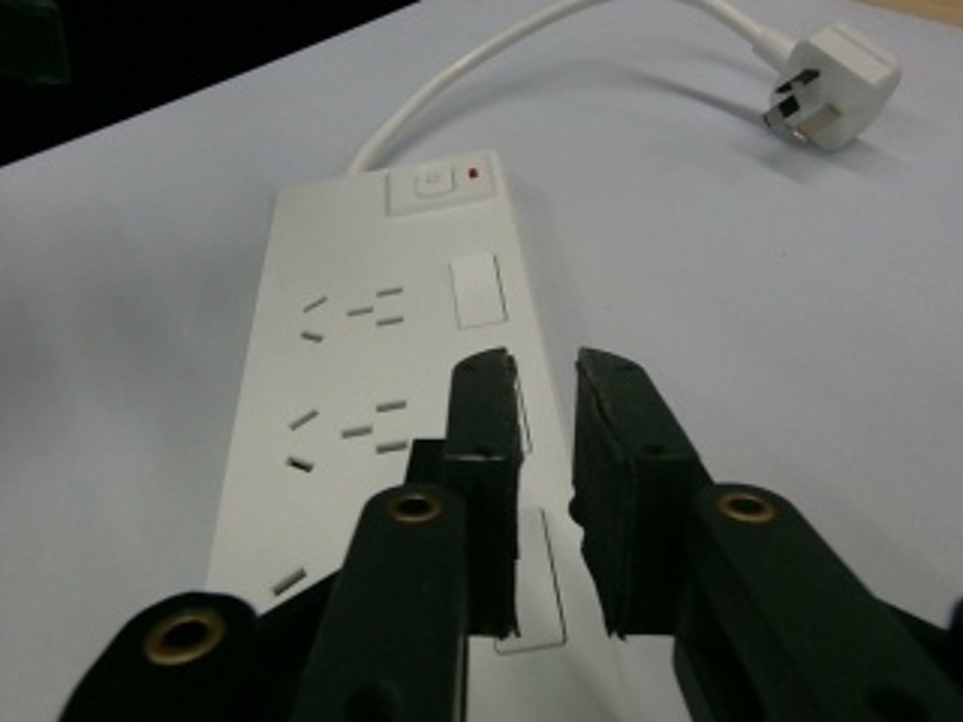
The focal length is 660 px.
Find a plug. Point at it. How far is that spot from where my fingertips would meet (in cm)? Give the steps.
Where the fingertips would meet: at (537, 410), depth: about 11.2 cm
Plug: at (841, 70), depth: about 22.7 cm
Ahead = object depth - fingertip depth = 22.7 - 11.2 = 11.5 cm
Right of the fingertips: about 11.6 cm
Down from the fingertips: about -11.0 cm
Straight-line distance = sqrt(ahead^2 + right^2 + down^2) = sqrt(11.5^2 + 11.6^2 + (-11.0)^2) = 19.7 cm
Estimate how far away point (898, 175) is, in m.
0.24
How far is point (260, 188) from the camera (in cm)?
29.3
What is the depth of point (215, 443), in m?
0.20
